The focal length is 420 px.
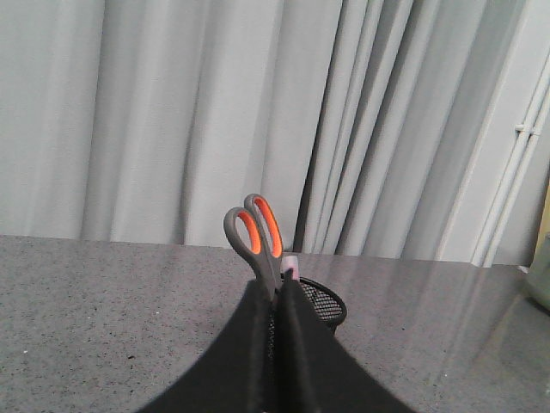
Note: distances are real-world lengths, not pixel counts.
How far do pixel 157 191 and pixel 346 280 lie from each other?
13.75 inches

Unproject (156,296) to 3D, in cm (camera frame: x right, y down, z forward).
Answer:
(-14.2, 12.8, 51.0)

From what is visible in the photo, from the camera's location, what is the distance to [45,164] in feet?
1.787

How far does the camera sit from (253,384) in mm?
67

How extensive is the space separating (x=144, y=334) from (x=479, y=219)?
87.0cm

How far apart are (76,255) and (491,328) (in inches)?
25.15

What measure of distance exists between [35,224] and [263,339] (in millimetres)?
579

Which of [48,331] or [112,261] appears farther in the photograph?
[112,261]

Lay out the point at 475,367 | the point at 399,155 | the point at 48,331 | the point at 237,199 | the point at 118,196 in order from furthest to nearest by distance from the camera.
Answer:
the point at 399,155 > the point at 237,199 > the point at 118,196 > the point at 475,367 > the point at 48,331

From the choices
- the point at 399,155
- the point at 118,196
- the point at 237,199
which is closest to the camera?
the point at 118,196

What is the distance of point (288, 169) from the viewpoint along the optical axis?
0.776 m

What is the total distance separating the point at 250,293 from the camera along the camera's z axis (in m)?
0.100

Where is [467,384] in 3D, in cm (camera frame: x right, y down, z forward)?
(22.9, 23.2, 50.9)

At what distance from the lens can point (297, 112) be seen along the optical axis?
0.748 meters

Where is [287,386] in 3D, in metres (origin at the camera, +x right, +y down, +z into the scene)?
(0.002, 0.038, 0.082)

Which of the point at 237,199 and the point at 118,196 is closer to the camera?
the point at 118,196

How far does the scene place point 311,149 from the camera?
785 millimetres

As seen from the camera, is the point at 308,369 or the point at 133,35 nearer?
the point at 308,369

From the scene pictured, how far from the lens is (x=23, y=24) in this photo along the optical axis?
20.14 inches

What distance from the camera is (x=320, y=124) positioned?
78.1 centimetres

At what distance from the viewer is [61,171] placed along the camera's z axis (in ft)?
1.827

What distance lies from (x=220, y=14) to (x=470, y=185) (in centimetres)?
69.2

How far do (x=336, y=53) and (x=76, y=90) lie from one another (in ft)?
1.400
